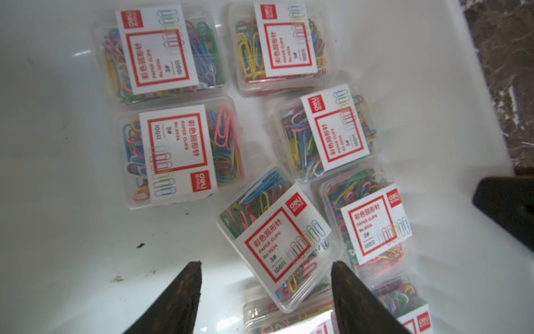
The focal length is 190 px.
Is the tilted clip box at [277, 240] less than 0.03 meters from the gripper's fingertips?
Yes
